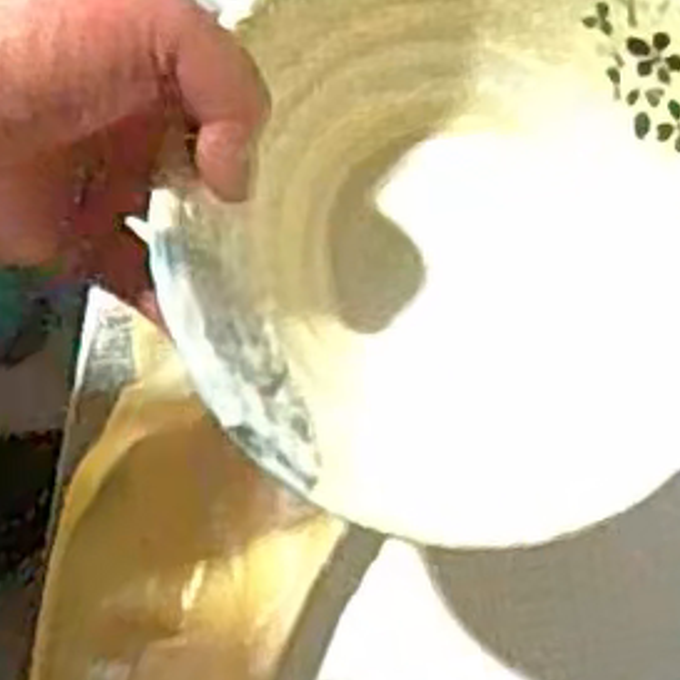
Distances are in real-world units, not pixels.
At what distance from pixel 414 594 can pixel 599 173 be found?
0.15 metres

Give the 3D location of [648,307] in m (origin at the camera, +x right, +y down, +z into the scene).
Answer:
(0.090, -0.009, 0.420)

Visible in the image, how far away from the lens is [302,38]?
1.297 ft

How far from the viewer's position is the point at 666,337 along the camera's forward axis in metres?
0.41

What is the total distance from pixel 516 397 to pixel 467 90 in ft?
0.31

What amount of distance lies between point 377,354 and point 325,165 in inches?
2.33

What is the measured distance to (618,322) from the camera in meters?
0.42

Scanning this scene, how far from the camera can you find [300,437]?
0.39m

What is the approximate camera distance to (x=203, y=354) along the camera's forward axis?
37.8 centimetres

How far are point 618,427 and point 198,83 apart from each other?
151 mm

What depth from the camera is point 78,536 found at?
1.693 ft

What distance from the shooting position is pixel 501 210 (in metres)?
0.44

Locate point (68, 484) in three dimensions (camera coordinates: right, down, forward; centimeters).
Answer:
(-9.6, 5.1, 51.6)

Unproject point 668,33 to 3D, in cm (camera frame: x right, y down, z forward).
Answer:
(9.3, -8.7, 40.8)

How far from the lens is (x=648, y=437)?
402 millimetres

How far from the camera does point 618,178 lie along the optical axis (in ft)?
1.42

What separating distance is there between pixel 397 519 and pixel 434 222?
0.10 meters

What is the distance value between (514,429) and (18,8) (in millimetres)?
177
